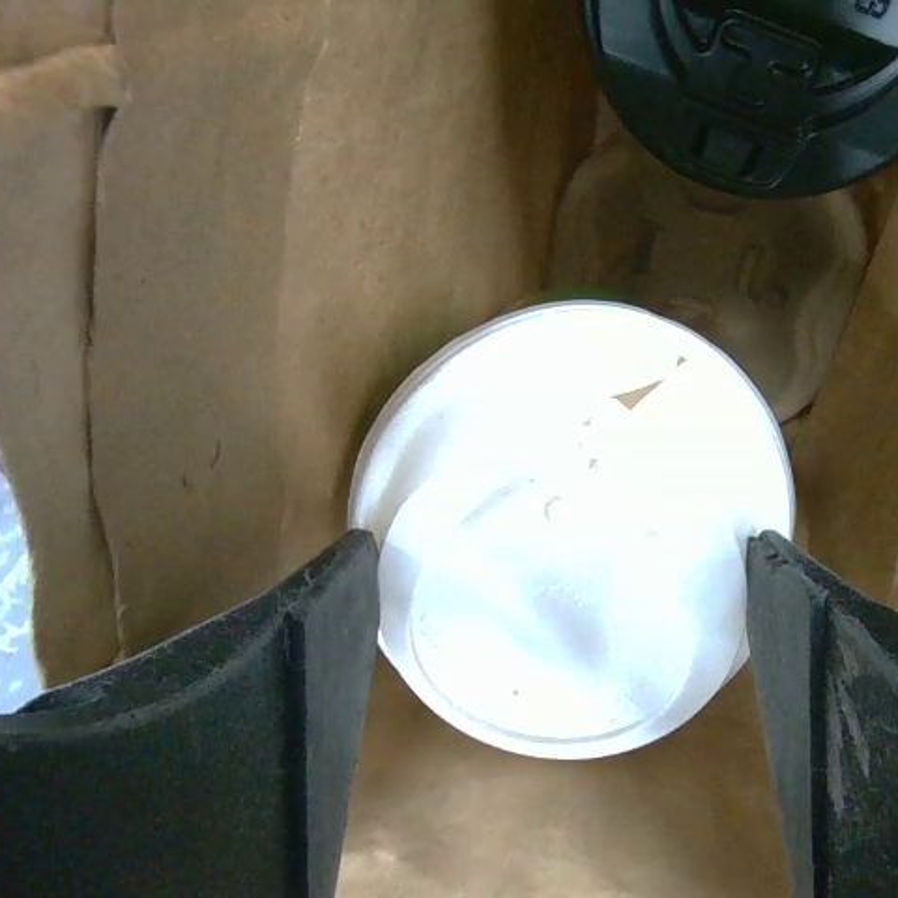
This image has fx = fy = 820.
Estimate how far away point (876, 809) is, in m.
0.082
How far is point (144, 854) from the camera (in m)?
0.064
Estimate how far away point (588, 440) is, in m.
0.144
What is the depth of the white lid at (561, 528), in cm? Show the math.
Real span ≈ 8.7 cm
Edges: (484, 740), (642, 311)
Span in pixels = sqrt((642 - 484)^2 + (740 - 311)^2) = 457 px
Distance = focal length * real span / span in pixels = 820 * 8.7 / 457 = 15.6 cm
